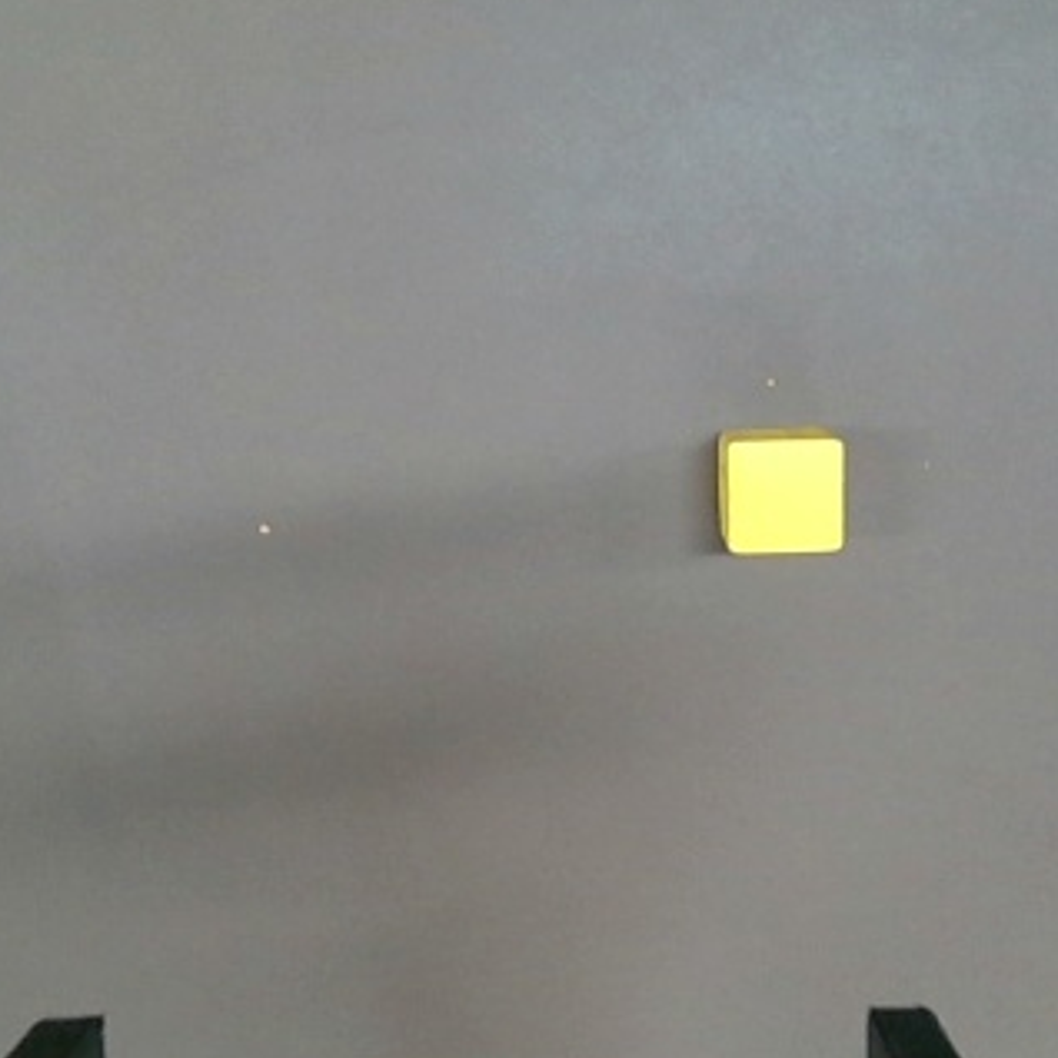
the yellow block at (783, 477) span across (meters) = 0.052
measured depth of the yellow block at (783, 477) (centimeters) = 54.8
